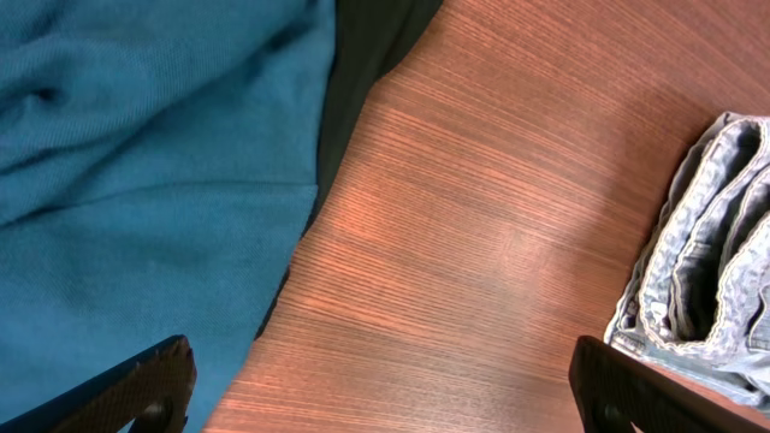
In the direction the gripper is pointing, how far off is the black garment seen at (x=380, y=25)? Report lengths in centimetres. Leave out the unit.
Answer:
15.0
